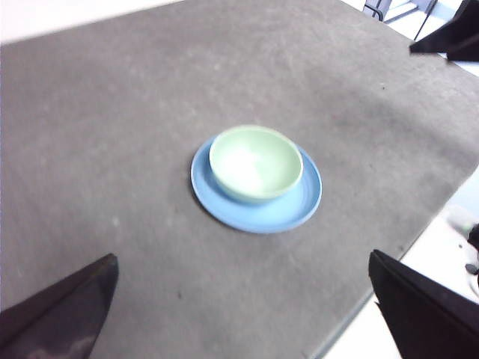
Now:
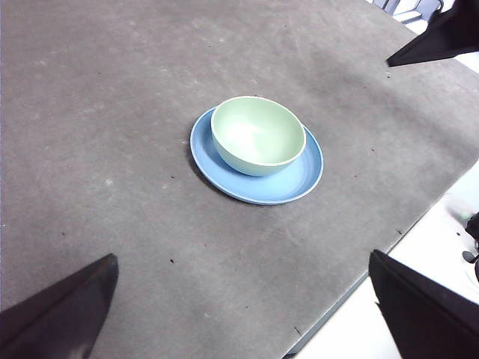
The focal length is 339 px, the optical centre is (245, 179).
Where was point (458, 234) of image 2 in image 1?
[460, 246]
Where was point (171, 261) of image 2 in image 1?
[179, 296]
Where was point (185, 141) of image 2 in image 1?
[186, 174]
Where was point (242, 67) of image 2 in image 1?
[237, 93]
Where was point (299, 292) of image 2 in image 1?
[304, 318]
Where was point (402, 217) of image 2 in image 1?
[403, 232]
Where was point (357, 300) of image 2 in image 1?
[363, 321]
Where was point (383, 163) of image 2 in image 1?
[382, 178]
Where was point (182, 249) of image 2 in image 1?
[188, 283]
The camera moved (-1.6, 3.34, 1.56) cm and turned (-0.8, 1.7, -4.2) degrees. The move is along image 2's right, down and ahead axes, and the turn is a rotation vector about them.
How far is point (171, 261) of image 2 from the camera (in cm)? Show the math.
Same point in image 1: (179, 296)
Lens distortion: small
Without the rotation = (179, 296) rotated by (0.8, -1.7, 4.2) degrees = (161, 286)
Shift in y = 286 − 261 = 25 px
Pixels from centre = 286 − 179 = 107 px
Depth = (focal length × move down − pixels from centre × move ahead) / shift = (339 × 3.34 − 107 × 1.56) / 25 = (1132.26 − 166.92) / 25 = 965.34 / 25 = 38.6 cm
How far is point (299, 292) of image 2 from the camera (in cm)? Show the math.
Same point in image 1: (304, 318)
Lens distortion: small
Without the rotation = (304, 318) rotated by (0.8, -1.7, 4.2) degrees = (283, 315)
Shift in y = 315 − 292 = 23 px
Pixels from centre = 315 − 179 = 136 px
Depth = (focal length × move down − pixels from centre × move ahead) / shift = (339 × 3.34 − 136 × 1.56) / 23 = (1132.26 − 212.16) / 23 = 920.1 / 23 = 40.0 cm
